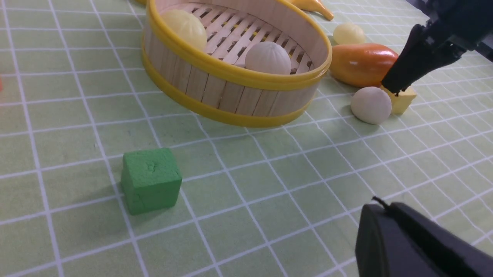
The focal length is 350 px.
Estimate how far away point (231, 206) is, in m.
0.293
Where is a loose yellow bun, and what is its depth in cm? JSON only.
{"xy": [349, 33], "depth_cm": 57.9}
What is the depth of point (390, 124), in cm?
46.8
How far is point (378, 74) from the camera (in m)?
0.485
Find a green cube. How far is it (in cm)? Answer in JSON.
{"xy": [151, 180], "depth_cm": 24.7}
